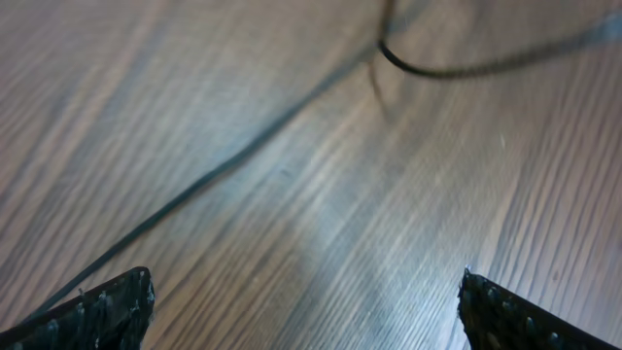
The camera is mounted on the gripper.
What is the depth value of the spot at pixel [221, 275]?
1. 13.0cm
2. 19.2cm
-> 2
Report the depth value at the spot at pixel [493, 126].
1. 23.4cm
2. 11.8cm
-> 1
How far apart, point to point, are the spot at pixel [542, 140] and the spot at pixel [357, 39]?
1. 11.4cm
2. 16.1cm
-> 2
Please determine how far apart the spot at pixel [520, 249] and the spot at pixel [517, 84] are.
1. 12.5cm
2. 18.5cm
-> 1
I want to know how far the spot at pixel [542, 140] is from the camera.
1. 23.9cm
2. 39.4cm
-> 1
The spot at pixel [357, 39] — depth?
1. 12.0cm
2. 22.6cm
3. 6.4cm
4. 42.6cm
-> 2
